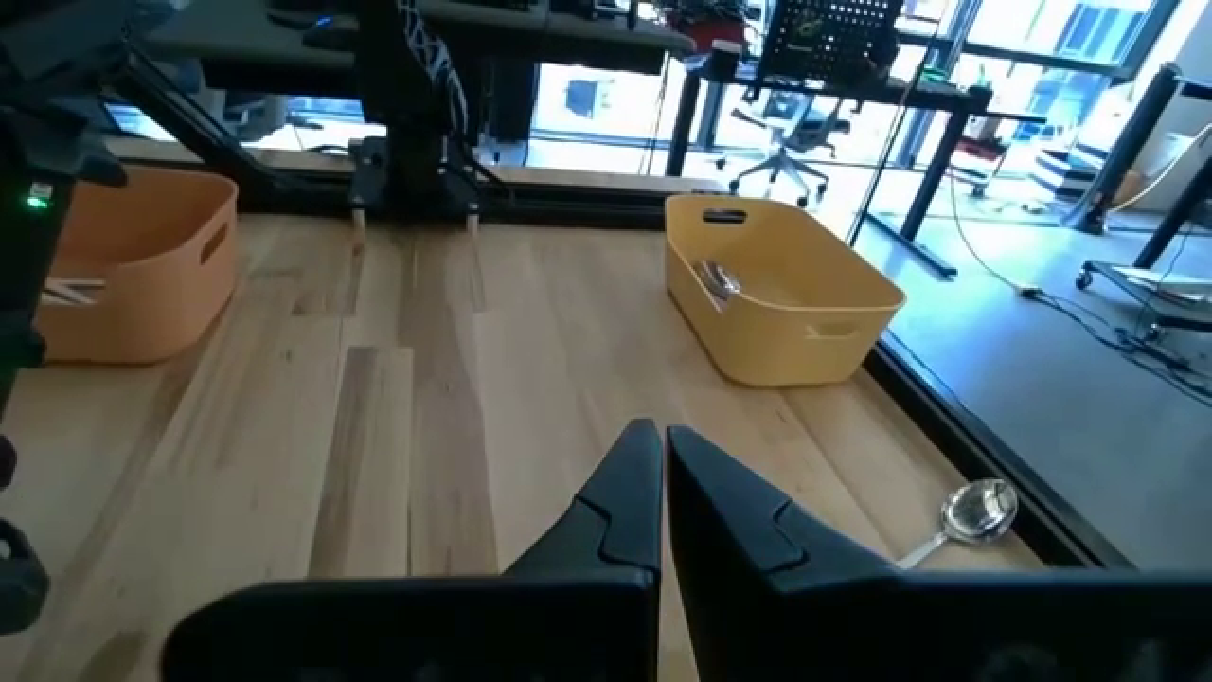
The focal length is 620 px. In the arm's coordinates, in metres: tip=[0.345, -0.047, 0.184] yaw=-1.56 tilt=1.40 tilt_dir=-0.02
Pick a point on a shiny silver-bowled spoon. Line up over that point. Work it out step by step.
Shiny silver-bowled spoon: at (978, 510)
Spot straight below the gripper: below the image
Gap right in the image ~ 0.240 m
Gap up in the image ~ 0.184 m
Image right, in the arm's axes = (cos(yaw), sin(yaw)) = (cos(-1.56), sin(-1.56)) = (0.011, -1.000)
Image up, in the arm's axes = (-sin(yaw), cos(yaw)) = (1.000, 0.011)
Move = gap right * image right + gap up * image up = 0.240 * (0.011, -1.000) + 0.184 * (1.000, 0.011) = (0.187, -0.238) m
Goal = tip + move = (0.345, -0.047) + (0.187, -0.238) = (0.532, -0.285) m
Length of the move = sqrt(0.187**2 + (-0.238)**2) = 0.303 m
Lined up to begin with (within 0.02 m)? 0.303 >= 0.02, so no
